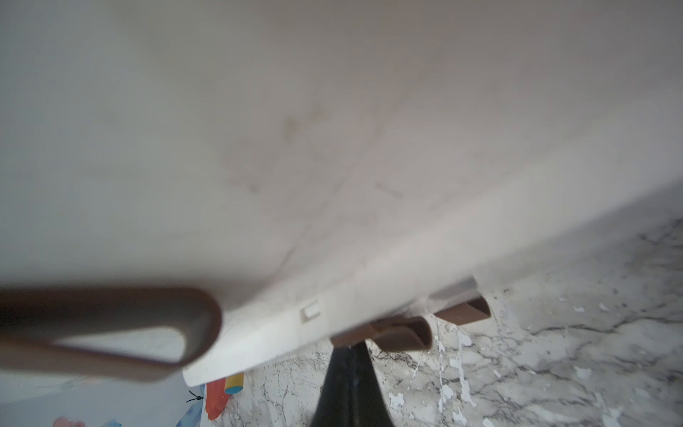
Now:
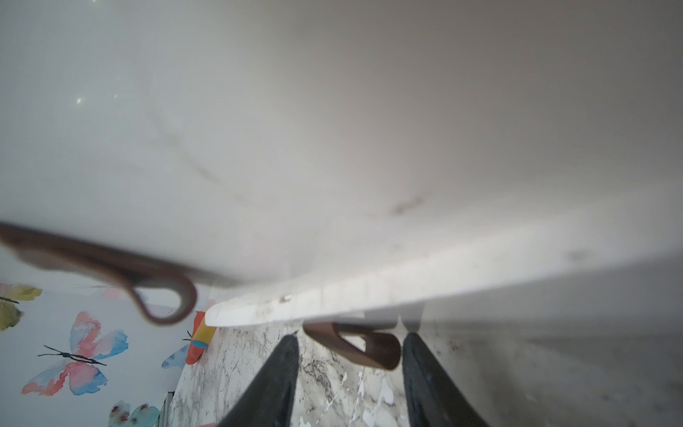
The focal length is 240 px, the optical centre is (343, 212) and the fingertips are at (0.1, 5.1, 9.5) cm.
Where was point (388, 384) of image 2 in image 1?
[464, 333]
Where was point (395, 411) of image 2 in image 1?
[475, 348]
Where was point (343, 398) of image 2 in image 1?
[427, 360]
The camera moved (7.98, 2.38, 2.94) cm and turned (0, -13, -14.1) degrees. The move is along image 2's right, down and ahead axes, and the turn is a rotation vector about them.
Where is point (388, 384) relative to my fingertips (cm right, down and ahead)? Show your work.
In image 1: (464, 333)
Lens distortion: small
With the camera's turn undone = (464, 333) rotated by (0, 13, 14.1) degrees = (501, 387)
Shift in x = 501 - 388 = 113 px
Pixels from centre = 501 - 343 = 158 px
Depth = (focal length · move right - pixels from centre · move ahead) / shift = (240 · 7.98 - 158 · 2.94) / 113 = (1915.2 - 464.52) / 113 = 1450.68 / 113 = 12.8 cm
Right of the camera ≈ 2.5 cm
Down from the camera ≈ 8.5 cm
From the fingertips = (right, down, depth) - fingertips = (2.5, 8.5, 12.8) - (0.1, 5.1, 9.5) = (2.4, 3.4, 3.3) cm
Is that point where the fingertips would close? no
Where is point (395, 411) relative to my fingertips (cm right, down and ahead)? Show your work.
In image 1: (475, 348)
Lens distortion: small
With the camera's turn undone = (475, 348) rotated by (0, 13, 14.1) degrees = (510, 408)
Shift in x = 510 - 395 = 115 px
Pixels from centre = 510 - 343 = 167 px
Depth = (focal length · move right - pixels from centre · move ahead) / shift = (240 · 7.98 - 167 · 2.94) / 115 = (1915.2 - 490.98) / 115 = 1424.22 / 115 = 12.4 cm
Right of the camera ≈ 2.7 cm
Down from the camera ≈ 9.6 cm
From the fingertips = (right, down, depth) - fingertips = (2.7, 9.6, 12.4) - (0.1, 5.1, 9.5) = (2.6, 4.5, 2.9) cm
Is that point where the fingertips would close? no
